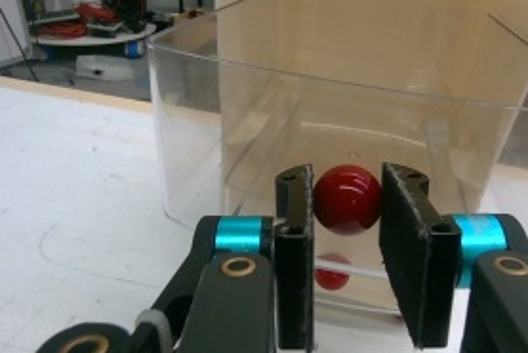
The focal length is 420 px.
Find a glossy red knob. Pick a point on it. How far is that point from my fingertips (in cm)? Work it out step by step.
Where the fingertips would meet: at (337, 208), depth: about 11.2 cm
Glossy red knob: at (344, 197), depth: about 10.5 cm
Forward = object depth - fingertip depth = 10.5 - 11.2 = -0.7 cm
Right of the fingertips: about 0.1 cm
Down from the fingertips: about -0.3 cm
Total distance = sqrt(forward^2 + right^2 + down^2) = sqrt((-0.7)^2 + 0.1^2 + (-0.3)^2) = 0.8 cm
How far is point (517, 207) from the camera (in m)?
0.113
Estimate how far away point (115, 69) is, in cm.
225.0
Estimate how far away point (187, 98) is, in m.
0.117
